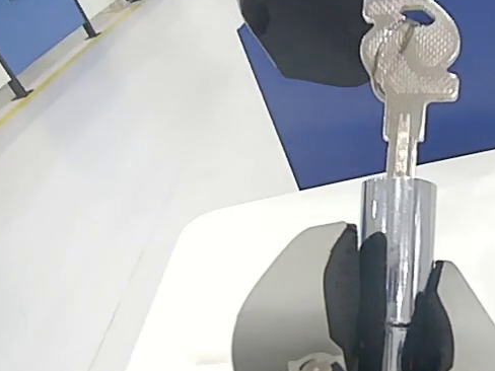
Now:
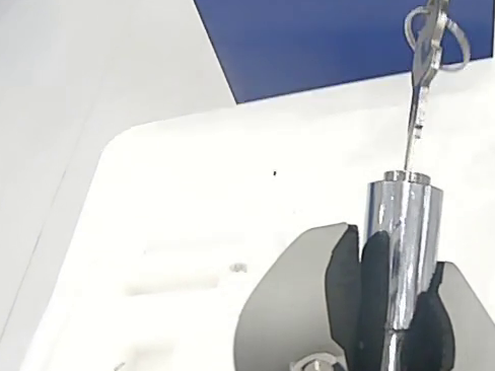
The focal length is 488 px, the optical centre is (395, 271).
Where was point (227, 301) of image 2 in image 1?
out of view
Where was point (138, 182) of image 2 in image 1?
[209, 262]
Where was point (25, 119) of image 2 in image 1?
[110, 207]
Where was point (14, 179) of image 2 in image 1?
[96, 261]
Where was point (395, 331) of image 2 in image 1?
moved
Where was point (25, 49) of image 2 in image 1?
[114, 146]
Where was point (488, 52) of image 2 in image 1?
out of view
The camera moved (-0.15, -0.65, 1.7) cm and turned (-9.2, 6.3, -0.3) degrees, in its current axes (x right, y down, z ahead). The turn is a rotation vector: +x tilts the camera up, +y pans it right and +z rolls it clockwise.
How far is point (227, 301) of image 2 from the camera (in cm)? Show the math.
Same point in image 1: out of view, so can't triangulate
Estimated depth ~ 42.3 cm
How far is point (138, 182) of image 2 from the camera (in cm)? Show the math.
Same point in image 1: (209, 262)
Lens distortion: small
Corrected for the turn = (209, 262) rotated by (9.2, -6.3, 0.3) degrees = (141, 179)
Parallax in x = 141 - 138 = 3 px, too small to triangulate
Estimated depth ~ 58.5 cm
